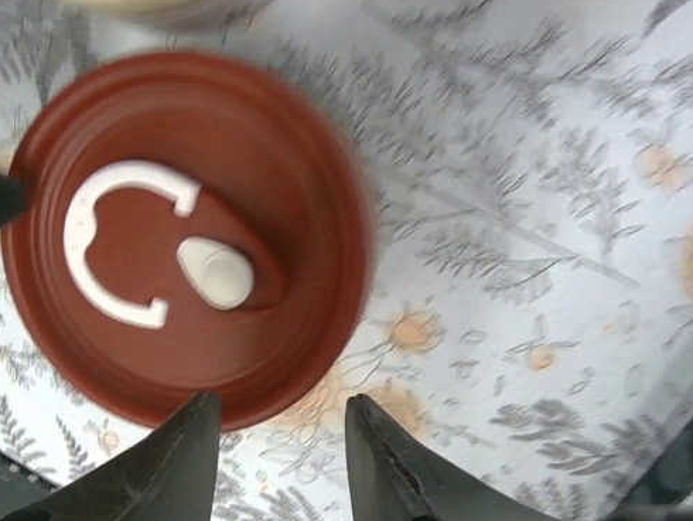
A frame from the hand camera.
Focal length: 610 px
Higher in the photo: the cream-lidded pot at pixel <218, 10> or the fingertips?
The cream-lidded pot at pixel <218, 10>
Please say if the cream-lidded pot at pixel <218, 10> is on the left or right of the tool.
Left
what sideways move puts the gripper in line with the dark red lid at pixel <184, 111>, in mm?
Left: 27 mm
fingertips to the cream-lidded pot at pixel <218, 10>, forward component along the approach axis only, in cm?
About 12.3 cm
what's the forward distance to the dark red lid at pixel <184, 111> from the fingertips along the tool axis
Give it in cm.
About 7.4 cm
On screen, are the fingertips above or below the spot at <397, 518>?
Above
